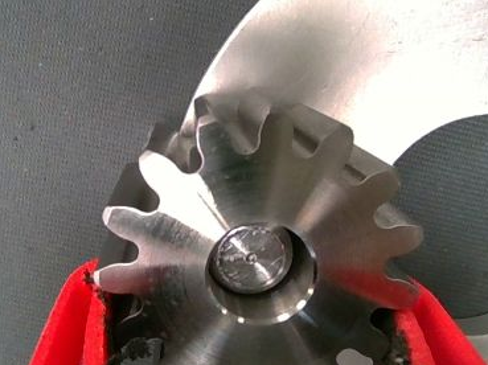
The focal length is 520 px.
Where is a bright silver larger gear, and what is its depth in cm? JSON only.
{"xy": [258, 278], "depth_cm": 7.9}
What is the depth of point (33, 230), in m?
0.120
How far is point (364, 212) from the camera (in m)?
0.074
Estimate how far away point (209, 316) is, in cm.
7.7
